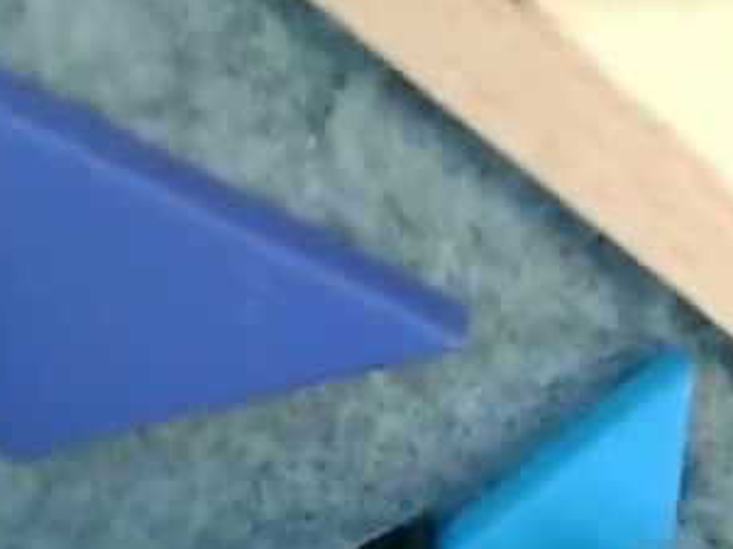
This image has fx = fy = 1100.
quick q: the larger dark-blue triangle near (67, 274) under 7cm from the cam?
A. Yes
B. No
B.
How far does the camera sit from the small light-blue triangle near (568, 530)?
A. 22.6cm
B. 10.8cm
B.
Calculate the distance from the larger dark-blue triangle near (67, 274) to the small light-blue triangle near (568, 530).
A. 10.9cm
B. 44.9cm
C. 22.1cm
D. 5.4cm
D.
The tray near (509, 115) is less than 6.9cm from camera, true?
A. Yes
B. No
B.
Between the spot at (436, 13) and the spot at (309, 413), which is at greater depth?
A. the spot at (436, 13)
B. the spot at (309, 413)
B.
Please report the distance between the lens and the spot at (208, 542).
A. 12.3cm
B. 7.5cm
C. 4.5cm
A.
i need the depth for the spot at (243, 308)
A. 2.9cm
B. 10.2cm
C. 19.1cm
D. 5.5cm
B.
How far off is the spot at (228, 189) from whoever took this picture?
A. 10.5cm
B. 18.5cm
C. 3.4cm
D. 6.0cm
A.
